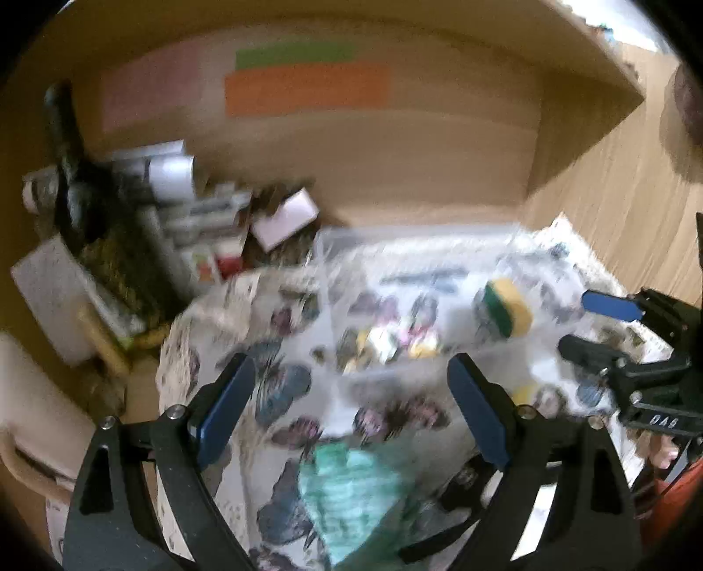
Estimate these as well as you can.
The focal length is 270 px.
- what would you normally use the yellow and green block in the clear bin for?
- scrubbing or washing dishes
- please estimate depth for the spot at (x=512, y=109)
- 32.6 cm
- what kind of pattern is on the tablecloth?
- it has a butterfly print on a pale background.
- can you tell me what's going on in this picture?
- a black gripper is held over a butterfly-print cloth with a clear plastic bin, a green cloth and a dark bottle around it, and another gripper reaches in from the right.
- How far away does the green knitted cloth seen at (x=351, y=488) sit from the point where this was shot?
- 12.8 cm
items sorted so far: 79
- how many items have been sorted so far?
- 79 items
